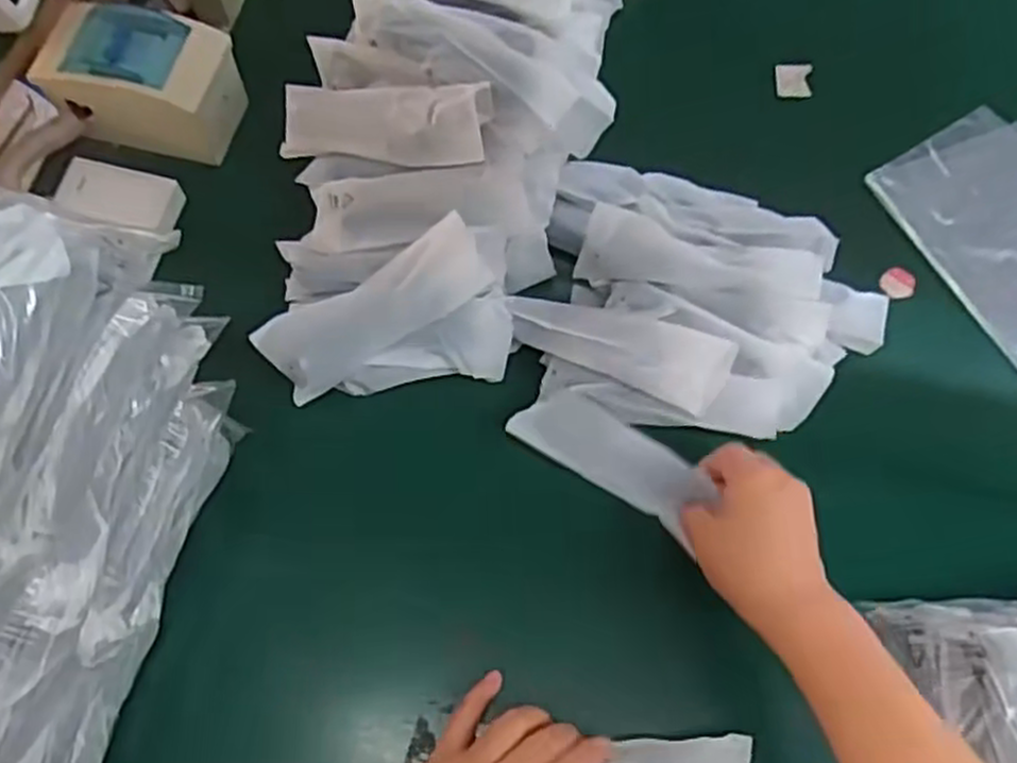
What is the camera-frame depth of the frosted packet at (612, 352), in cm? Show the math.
Edges: (507, 307), (727, 380)
Real size across the view ≈ 14.9 cm
Apparent size = √((727 - 507)² + (380 - 307)²) = 232 px
Focal length ≈ 810 px
Distance from the camera = focal length × real size / apparent size = 810 × 14.9 / 232 = 52.0 cm
